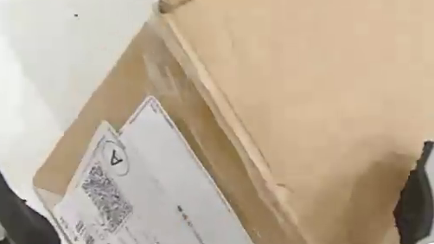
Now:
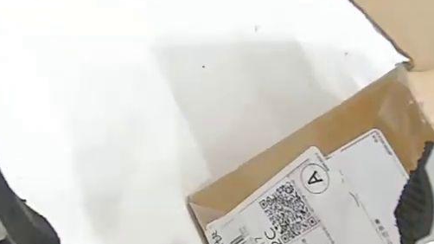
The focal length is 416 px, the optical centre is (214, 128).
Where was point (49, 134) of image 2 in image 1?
out of view
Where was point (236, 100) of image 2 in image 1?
[114, 47]
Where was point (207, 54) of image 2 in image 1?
out of view
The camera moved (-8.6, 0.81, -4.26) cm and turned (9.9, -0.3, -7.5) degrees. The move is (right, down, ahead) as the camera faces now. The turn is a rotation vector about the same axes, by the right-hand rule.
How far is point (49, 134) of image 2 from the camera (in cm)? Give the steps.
Match in image 1: out of view, so can't triangulate
Depth by eye ≈ 23.4 cm
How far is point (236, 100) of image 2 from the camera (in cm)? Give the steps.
Match in image 1: (114, 47)
Lens distortion: small
With the camera's turn undone = (114, 47) rotated by (-9.9, 0.3, 7.5) degrees = (125, 108)
Disparity in x = 125 - 236 = -111 px
Pixels from centre = 125 - 214 = -89 px
Depth = (focal length · move right - pixels from centre · move ahead) / disparity = (416 · (-8.6) - (-89) · (-4.26)) / (-111) = (-3577.6 - 379.14) / (-111) = -3956.74 / (-111) = 35.6 cm
